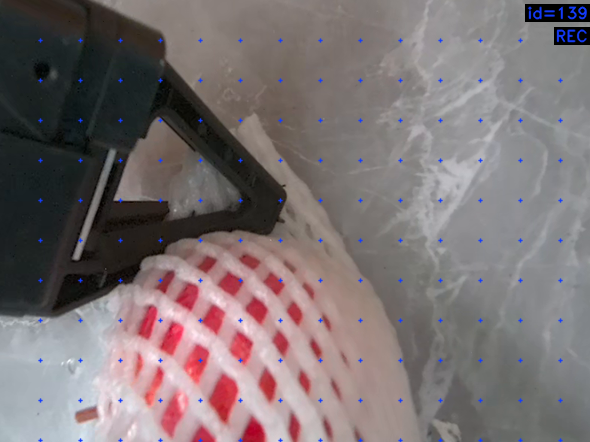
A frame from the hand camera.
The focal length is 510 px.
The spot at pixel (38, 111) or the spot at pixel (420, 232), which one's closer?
the spot at pixel (38, 111)
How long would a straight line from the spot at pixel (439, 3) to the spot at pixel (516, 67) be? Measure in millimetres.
35mm
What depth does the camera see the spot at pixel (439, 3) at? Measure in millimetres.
188mm
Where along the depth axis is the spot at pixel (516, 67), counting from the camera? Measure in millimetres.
177mm
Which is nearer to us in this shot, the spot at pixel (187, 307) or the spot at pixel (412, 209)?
the spot at pixel (187, 307)
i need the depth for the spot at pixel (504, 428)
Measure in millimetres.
151mm
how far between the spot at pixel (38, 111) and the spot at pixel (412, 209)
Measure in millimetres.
126mm
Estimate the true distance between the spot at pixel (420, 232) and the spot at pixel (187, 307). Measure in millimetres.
88mm
